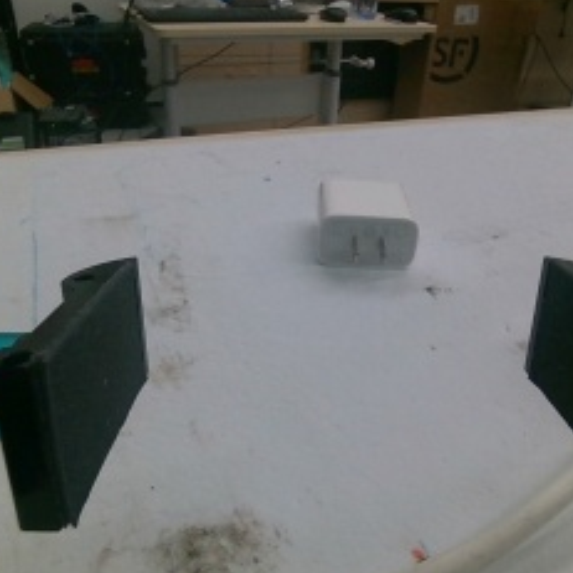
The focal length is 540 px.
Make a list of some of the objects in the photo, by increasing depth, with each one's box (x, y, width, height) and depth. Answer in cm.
white power adapter: [318, 179, 101, 89]; 24.8 cm
black keyboard: [136, 7, 172, 15]; 137.3 cm
black storage case: [20, 22, 129, 105]; 259.4 cm

